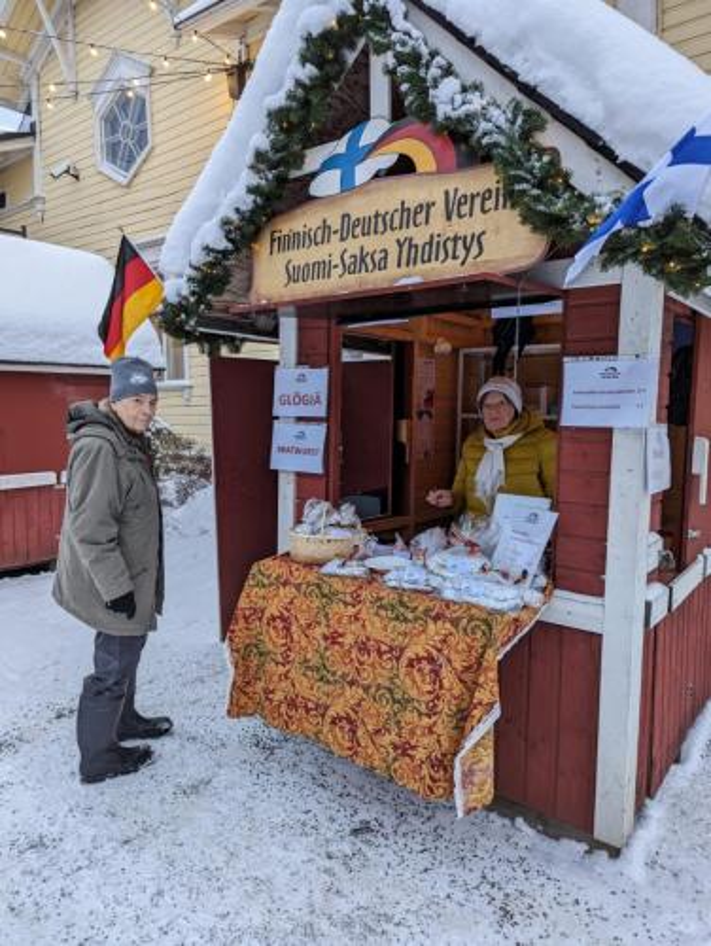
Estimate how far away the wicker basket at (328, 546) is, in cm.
310.5
